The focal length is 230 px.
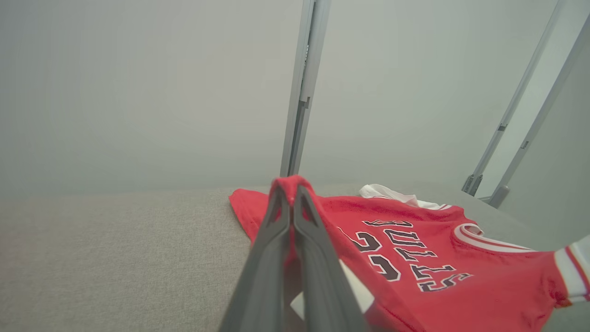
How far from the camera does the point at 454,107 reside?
865 millimetres

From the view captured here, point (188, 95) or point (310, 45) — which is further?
point (310, 45)

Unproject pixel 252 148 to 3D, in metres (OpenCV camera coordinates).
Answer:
(-0.122, -0.080, 0.665)

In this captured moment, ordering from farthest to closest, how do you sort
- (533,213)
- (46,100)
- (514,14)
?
(533,213), (514,14), (46,100)

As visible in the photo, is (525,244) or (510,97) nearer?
(525,244)

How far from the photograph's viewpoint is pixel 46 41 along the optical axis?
1.342 feet

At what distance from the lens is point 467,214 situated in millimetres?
432

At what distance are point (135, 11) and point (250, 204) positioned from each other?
472 mm

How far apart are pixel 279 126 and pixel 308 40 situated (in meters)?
0.240

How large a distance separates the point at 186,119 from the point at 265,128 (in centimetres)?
20.5

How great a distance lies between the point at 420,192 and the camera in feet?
1.667

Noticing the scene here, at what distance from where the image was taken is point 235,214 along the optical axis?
32.1cm

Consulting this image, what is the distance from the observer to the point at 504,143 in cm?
103.3

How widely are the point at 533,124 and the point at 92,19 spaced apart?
1467mm

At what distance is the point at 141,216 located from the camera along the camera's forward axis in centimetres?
29.4

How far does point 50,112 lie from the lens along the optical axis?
0.461 m

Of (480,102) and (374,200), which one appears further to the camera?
(480,102)

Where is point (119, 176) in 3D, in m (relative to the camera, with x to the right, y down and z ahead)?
(-0.449, 0.002, 0.570)

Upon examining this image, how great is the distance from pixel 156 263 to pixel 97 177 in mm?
486

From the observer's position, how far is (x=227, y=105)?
23.09 inches

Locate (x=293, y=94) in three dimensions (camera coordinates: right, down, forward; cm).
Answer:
(-0.2, -23.0, 63.8)

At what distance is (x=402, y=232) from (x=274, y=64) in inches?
19.55

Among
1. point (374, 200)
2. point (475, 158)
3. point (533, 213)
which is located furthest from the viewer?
point (475, 158)
